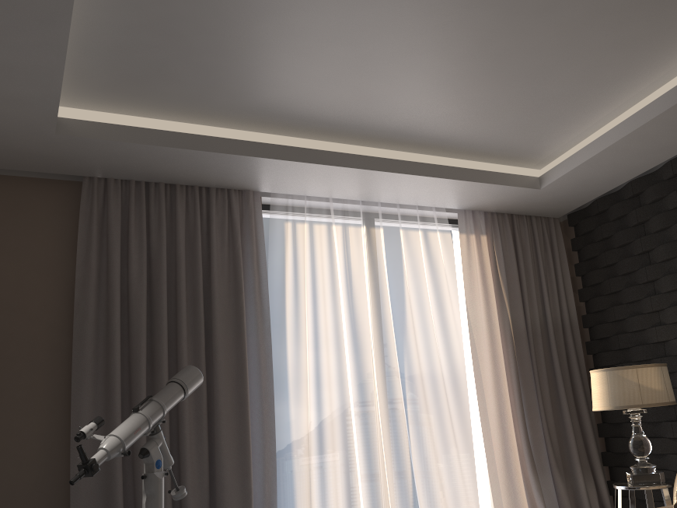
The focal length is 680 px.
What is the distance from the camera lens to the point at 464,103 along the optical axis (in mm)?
3632

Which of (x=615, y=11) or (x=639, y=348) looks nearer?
(x=615, y=11)

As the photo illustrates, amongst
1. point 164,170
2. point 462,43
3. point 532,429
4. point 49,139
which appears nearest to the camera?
point 462,43

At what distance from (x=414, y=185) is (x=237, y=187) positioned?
3.61 ft

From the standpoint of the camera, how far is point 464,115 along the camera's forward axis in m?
3.78

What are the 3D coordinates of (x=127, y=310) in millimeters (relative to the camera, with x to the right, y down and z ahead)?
(-1143, 309, 3906)

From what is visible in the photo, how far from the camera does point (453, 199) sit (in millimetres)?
4694

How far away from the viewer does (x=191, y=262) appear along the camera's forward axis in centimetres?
407

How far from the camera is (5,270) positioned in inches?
149

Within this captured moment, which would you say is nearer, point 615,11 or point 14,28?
point 14,28

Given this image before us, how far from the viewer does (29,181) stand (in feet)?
12.9

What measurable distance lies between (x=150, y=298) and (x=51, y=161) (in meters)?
0.87

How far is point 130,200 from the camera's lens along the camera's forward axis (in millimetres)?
3998

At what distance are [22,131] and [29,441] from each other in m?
1.52

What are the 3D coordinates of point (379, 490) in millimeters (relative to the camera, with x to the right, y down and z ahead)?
(252, 1436, 4179)

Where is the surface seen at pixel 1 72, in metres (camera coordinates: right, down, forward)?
(-1.29, -0.70, 2.82)

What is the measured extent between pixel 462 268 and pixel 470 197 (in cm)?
53

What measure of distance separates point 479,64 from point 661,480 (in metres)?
2.42

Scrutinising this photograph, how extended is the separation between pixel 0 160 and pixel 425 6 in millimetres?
2319

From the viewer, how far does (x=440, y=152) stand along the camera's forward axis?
4305mm

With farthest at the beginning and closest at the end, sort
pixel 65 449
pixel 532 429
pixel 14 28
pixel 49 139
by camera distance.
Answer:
pixel 532 429
pixel 65 449
pixel 49 139
pixel 14 28

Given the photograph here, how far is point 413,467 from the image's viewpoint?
4.39m

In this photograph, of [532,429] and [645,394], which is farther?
[532,429]
